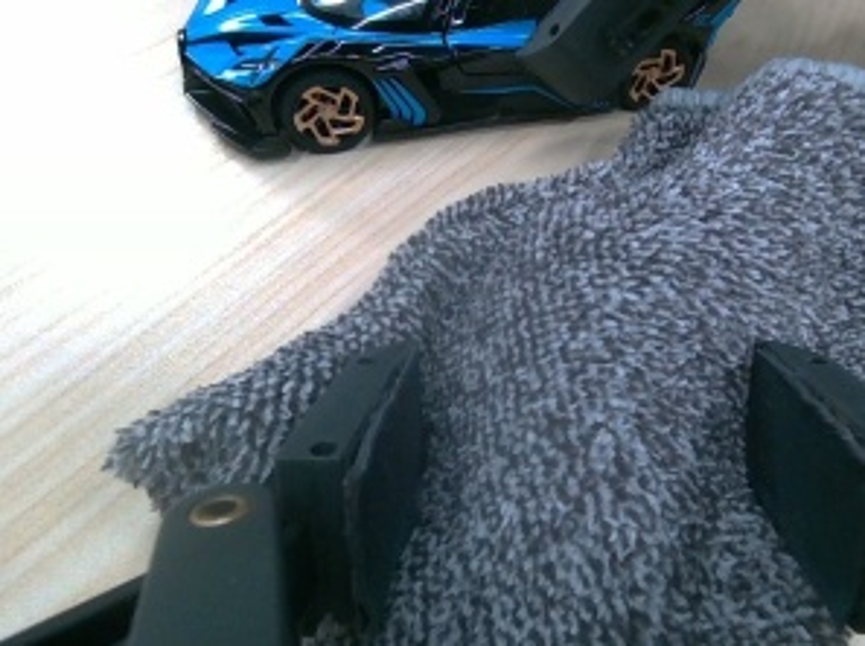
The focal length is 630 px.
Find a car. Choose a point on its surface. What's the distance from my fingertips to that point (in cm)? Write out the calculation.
Where the fingertips would meet: pixel (578, 391), depth ≈ 11.4 cm
Car: pixel (313, 74), depth ≈ 15.0 cm
Forward = object depth - fingertip depth = 15.0 - 11.4 = 3.6 cm
Right of the fingertips ≈ -6.0 cm
Down from the fingertips ≈ -7.3 cm
Straight-line distance = √(forward² + right² + down²) = √(3.6² + (-6.0)² + (-7.3)²) = 10.1 cm
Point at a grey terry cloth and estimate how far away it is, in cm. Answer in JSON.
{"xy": [776, 219], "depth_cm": 11.4}
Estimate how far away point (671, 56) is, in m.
0.174
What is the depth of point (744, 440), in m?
0.095
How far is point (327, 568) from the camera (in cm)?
6.7
